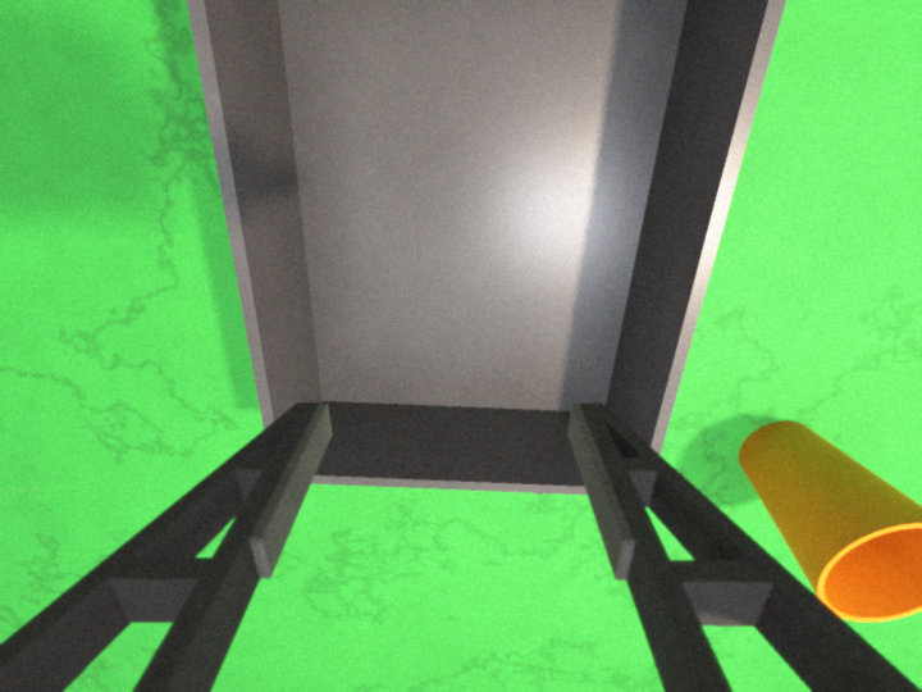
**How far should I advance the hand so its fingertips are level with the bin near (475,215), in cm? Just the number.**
17.9

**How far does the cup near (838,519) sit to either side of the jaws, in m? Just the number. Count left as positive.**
-0.191

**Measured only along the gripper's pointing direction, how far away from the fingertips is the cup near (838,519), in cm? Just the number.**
9.5

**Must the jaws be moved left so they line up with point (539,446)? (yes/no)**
No.

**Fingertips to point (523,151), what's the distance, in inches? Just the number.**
7.3

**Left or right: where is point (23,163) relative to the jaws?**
left

